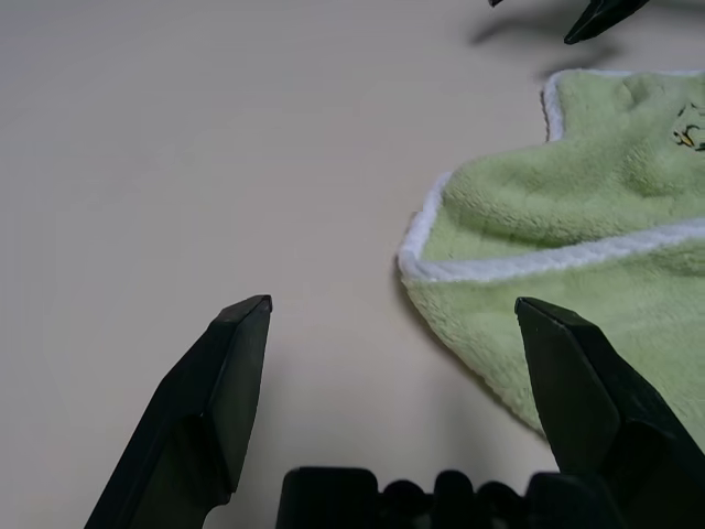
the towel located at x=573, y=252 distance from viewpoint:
0.209 m
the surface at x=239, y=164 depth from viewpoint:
0.286 m
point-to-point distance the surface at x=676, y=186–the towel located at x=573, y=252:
0.083 m
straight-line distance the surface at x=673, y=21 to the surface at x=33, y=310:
0.501 m
